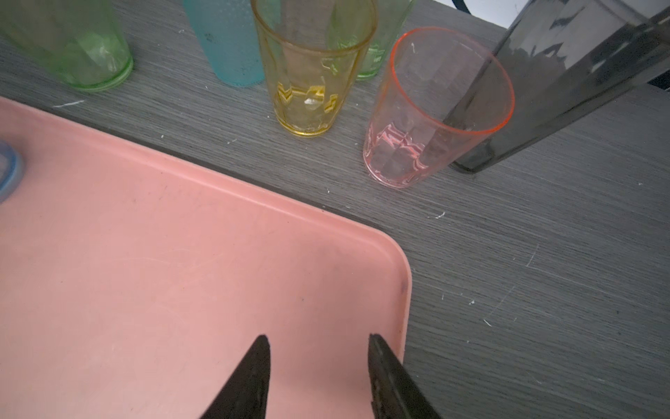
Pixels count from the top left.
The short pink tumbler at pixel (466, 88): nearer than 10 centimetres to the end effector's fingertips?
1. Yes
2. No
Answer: 2.
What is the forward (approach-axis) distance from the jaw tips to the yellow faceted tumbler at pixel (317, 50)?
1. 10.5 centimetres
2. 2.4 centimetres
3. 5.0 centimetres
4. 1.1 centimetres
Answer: 1.
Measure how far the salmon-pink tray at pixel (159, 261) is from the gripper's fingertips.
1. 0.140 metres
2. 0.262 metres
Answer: 1.
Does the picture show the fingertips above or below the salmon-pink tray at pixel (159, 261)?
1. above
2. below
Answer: 2.
